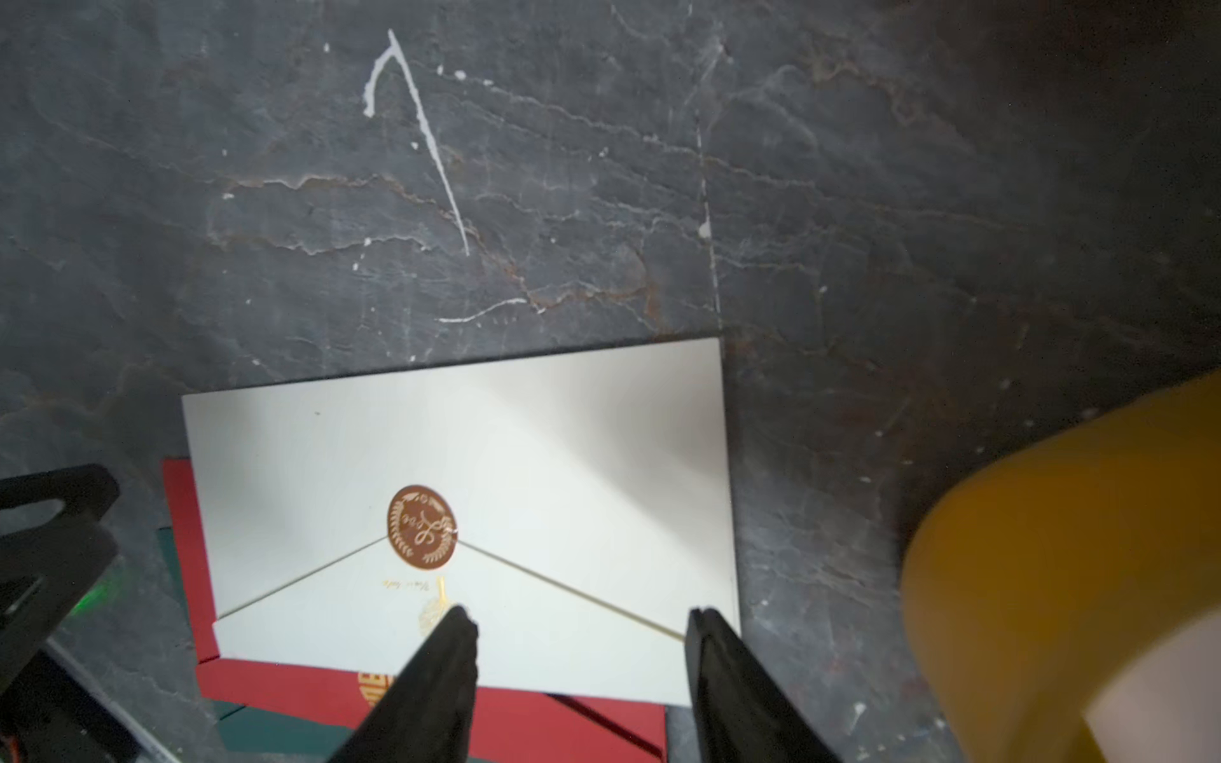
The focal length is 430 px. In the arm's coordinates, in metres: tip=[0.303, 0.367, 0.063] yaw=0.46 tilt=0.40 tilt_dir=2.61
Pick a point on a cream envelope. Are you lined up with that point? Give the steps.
Cream envelope: pixel (566, 454)
Going straight down, the gripper lands at: (623, 528)
Error right in the picture ~ -0.019 m
Error up in the picture ~ 0.022 m
Picture right, in the arm's axes = (cos(yaw), sin(yaw)) = (cos(0.46), sin(0.46)) = (0.896, 0.444)
Picture up, in the arm's axes = (-sin(yaw), cos(yaw)) = (-0.444, 0.896)
Move = error right * picture right + error up * picture up = -0.019 * (0.896, 0.444) + 0.022 * (-0.444, 0.896) = (-0.027, 0.011) m
Target = tip + move = (0.303, 0.367) + (-0.027, 0.011) = (0.276, 0.378) m
Length of the move = sqrt((-0.027)**2 + 0.011**2) = 0.029 m
Lined up (within 0.02 m)? 0.029 >= 0.02, so no
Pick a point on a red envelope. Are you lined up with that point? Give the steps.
Red envelope: pixel (531, 727)
Going straight down, the gripper lands at: (623, 528)
Error right in the picture ~ -0.034 m
Error up in the picture ~ -0.079 m
Picture right, in the arm's axes = (cos(yaw), sin(yaw)) = (cos(0.46), sin(0.46)) = (0.896, 0.444)
Picture up, in the arm's axes = (-sin(yaw), cos(yaw)) = (-0.444, 0.896)
Move = error right * picture right + error up * picture up = -0.034 * (0.896, 0.444) + (-0.079) * (-0.444, 0.896) = (0.005, -0.086) m
Target = tip + move = (0.303, 0.367) + (0.005, -0.086) = (0.308, 0.281) m
Length of the move = sqrt(0.005**2 + (-0.086)**2) = 0.086 m
Lined up (within 0.02 m)? 0.086 >= 0.02, so no
